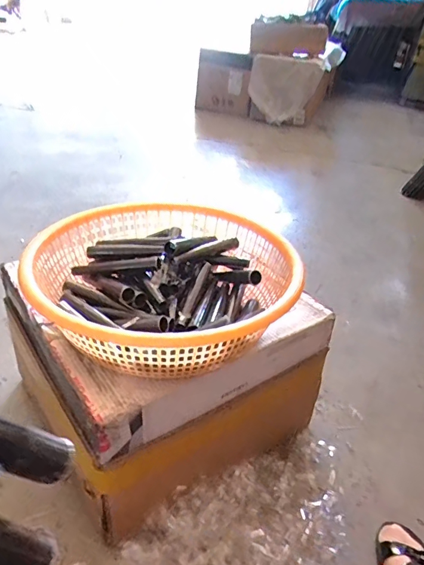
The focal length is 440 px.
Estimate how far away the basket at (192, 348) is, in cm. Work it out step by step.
Edges: (18, 282), (305, 282)
Physical size: about 44.6 cm
Apparent size = 305 - 18 = 287 px
Depth = focal length * physical size / apparent size = 440 * 44.6 / 287 = 68.4 cm
